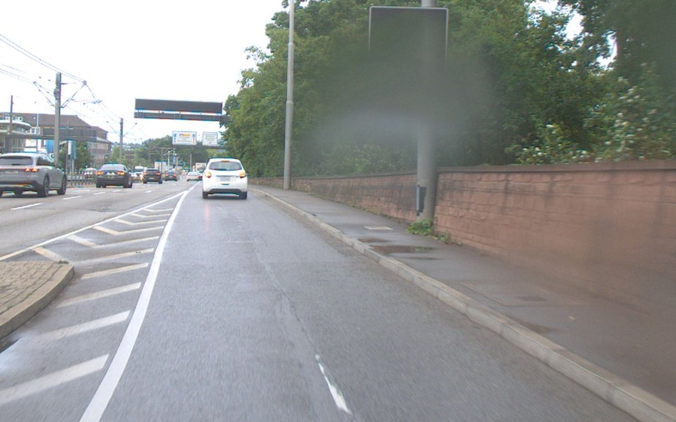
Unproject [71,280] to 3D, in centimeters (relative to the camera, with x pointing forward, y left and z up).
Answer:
(1093, 319, -79)

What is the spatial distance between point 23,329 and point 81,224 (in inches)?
492

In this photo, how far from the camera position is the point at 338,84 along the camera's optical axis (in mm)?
58326

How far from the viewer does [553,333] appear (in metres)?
7.82

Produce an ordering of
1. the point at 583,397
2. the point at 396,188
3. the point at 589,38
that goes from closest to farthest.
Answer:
the point at 583,397
the point at 396,188
the point at 589,38

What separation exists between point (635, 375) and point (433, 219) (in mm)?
11413

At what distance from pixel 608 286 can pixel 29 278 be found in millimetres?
6490

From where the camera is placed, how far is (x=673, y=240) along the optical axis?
8.54 meters

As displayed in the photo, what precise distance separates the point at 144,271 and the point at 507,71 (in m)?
13.7

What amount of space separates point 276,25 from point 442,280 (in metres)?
66.3

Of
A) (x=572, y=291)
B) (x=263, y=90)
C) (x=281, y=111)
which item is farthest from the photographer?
(x=263, y=90)

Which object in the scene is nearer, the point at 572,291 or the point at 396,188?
the point at 572,291

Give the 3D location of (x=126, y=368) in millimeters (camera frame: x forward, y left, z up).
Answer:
(6789, 1567, -1113)

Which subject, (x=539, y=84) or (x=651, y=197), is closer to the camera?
(x=651, y=197)

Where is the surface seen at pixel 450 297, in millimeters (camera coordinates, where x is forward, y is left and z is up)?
(10130, -1220, -897)

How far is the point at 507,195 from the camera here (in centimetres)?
1349

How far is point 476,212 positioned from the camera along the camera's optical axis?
590 inches

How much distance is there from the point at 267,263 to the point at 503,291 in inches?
165

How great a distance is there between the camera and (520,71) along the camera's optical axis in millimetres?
23349

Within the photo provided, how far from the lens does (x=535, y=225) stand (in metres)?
12.1

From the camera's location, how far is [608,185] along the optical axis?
1007 centimetres

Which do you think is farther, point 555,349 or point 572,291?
point 572,291

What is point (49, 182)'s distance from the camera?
32069 mm
